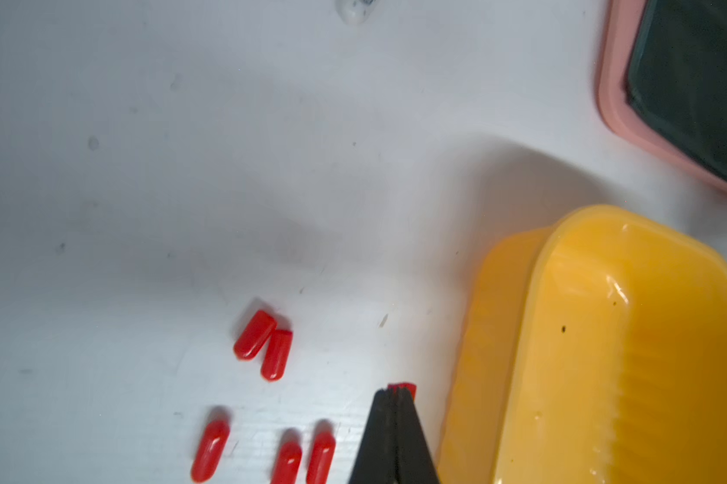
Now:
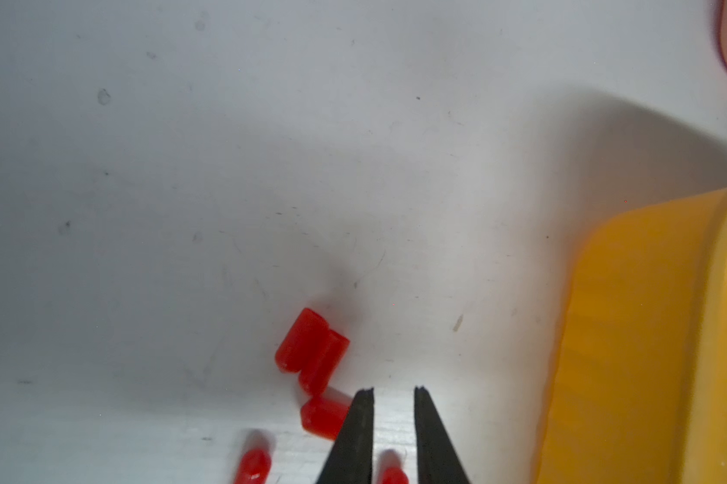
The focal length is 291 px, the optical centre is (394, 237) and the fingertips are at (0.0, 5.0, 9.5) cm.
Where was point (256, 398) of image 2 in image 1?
[219, 382]
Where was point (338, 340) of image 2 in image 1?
[285, 335]
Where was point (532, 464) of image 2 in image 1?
[440, 429]
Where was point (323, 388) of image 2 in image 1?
[272, 371]
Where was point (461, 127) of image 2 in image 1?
[388, 167]
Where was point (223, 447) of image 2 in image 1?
[190, 420]
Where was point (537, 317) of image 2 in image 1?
[447, 315]
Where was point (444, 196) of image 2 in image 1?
[373, 222]
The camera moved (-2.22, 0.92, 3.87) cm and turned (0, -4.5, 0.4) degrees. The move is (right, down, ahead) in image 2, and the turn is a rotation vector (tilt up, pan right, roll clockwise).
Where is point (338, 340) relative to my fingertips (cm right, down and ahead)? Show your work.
Match in image 1: (285, 335)
Lens distortion: small
With the camera's turn undone = (285, 335) rotated by (0, 4.5, -0.4) degrees = (311, 333)
Shift in x = 311 - 338 = -27 px
Pixels from centre = 311 - 394 = -83 px
Depth = (focal length × move right - pixels from centre × move ahead) / shift = (291 × (-2.22) - (-83) × 3.87) / (-27) = (-646.02 - (-321.21)) / (-27) = -324.81 / (-27) = 12.0 cm
Right of the camera ≈ -2.3 cm
Down from the camera ≈ 4.0 cm
From the fingertips = (right, down, depth) - fingertips = (-2.3, 4.0, 12.0) - (0.0, 5.0, 9.5) = (-2.3, -1.0, 2.5) cm
Between the fingers? no
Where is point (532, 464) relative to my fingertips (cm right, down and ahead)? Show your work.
Match in image 1: (440, 429)
Lens distortion: small
With the camera's turn undone = (440, 429) rotated by (0, 4.5, -0.4) degrees = (465, 432)
Shift in x = 465 - 532 = -67 px
Pixels from centre = 465 - 394 = 71 px
Depth = (focal length × move right - pixels from centre × move ahead) / shift = (291 × (-2.22) - 71 × 3.87) / (-67) = (-646.02 - 274.77) / (-67) = -920.79 / (-67) = 13.7 cm
Right of the camera ≈ 6.5 cm
Down from the camera ≈ 10.1 cm
From the fingertips = (right, down, depth) - fingertips = (6.5, 10.1, 13.7) - (0.0, 5.0, 9.5) = (6.5, 5.1, 4.2) cm
Between the fingers? no
